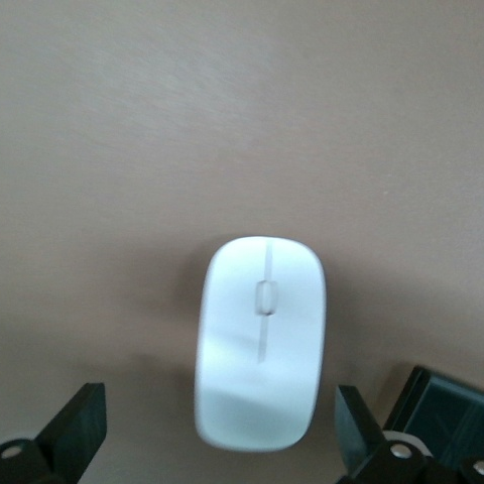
Estimate how much forward motion is left before the fingertips come level with the mouse located at (260, 341).
[A] 3.9 centimeters
[B] 1.1 centimeters
[C] 2.1 centimeters
[D] 0.6 centimeters
C
I want to point straight at the mouse located at (260, 341). In my camera view, up or down?
[A] up
[B] down
A
In the left-right direction, how far is the mouse located at (260, 341) from the fingers?
Right by 1.7 centimeters
